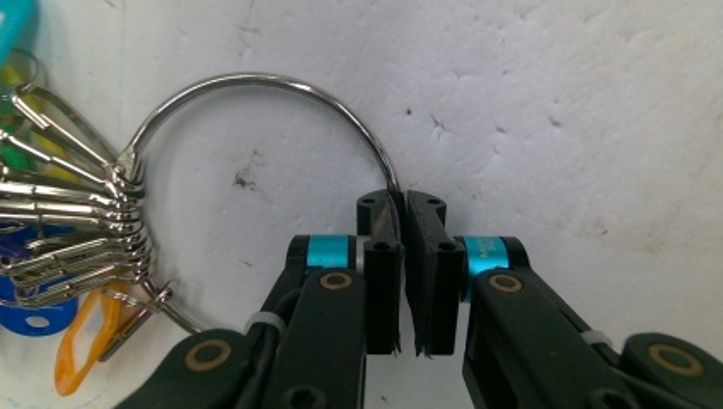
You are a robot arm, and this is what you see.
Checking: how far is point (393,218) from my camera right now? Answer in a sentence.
The depth of point (393,218) is 8.1 centimetres.
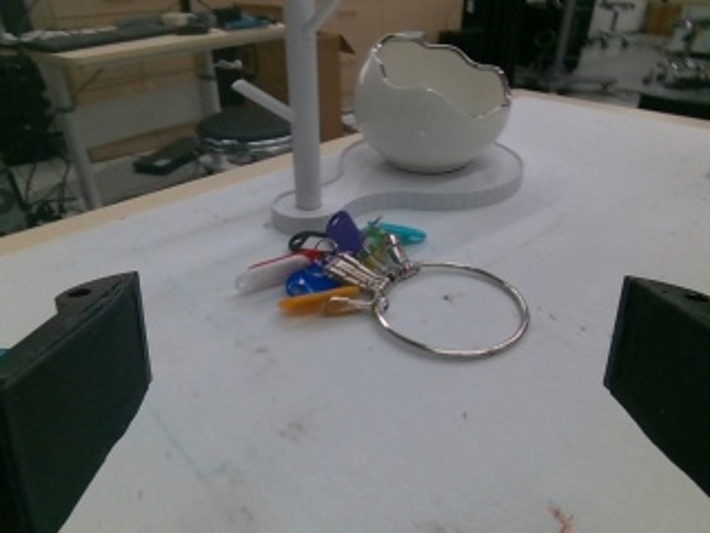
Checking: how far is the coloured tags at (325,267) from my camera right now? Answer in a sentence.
The depth of the coloured tags at (325,267) is 29.0 centimetres.
